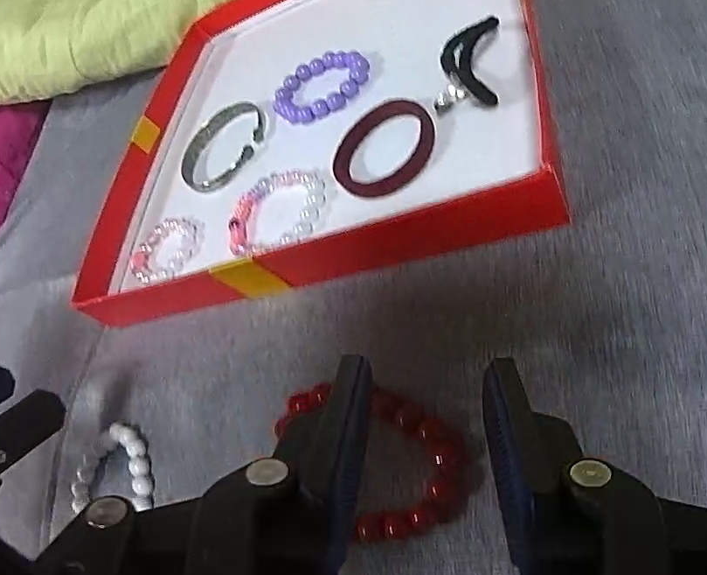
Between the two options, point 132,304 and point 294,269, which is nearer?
point 294,269

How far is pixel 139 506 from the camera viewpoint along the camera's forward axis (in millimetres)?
213

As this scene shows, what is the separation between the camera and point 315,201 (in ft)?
0.786

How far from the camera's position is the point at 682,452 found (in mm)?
121

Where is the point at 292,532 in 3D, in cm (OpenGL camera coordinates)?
(-1.1, -3.9, -7.9)

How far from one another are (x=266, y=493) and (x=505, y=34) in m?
0.233

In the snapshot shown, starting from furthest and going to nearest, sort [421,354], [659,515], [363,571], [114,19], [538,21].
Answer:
1. [114,19]
2. [538,21]
3. [421,354]
4. [363,571]
5. [659,515]

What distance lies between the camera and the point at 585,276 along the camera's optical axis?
16.2 cm

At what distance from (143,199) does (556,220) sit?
267mm

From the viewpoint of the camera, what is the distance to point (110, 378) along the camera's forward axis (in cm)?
27.2

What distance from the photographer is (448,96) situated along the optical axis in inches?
8.80

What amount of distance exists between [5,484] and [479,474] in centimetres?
31.4

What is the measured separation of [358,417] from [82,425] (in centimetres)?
22.7

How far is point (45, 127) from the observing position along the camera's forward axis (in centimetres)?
54.7

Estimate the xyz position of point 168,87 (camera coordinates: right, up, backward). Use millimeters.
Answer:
(-144, 146, -370)

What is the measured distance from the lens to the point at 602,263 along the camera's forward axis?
16.0 centimetres

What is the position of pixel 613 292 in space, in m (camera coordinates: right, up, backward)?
(0.081, -0.003, -0.154)

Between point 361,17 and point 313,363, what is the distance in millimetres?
224

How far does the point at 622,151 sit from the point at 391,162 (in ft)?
0.316

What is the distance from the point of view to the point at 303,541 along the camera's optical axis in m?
0.078

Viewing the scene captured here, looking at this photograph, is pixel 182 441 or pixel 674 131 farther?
pixel 182 441

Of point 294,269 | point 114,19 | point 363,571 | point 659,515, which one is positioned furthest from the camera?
point 114,19
